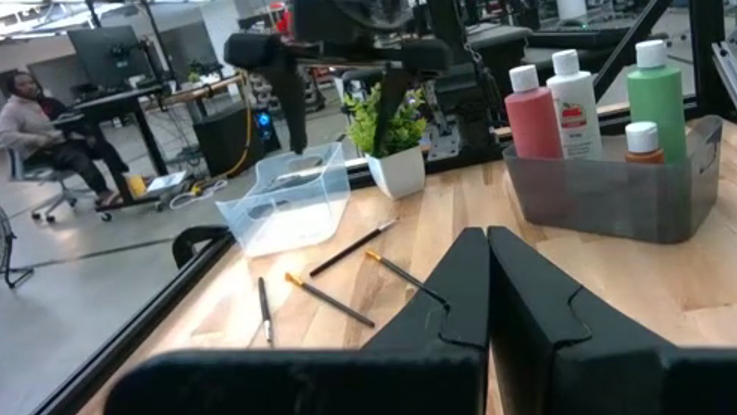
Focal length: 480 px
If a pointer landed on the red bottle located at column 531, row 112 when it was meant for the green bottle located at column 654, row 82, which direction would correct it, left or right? right
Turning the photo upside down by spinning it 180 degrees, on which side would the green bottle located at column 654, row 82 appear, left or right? left
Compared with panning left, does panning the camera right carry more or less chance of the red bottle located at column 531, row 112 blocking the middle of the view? more
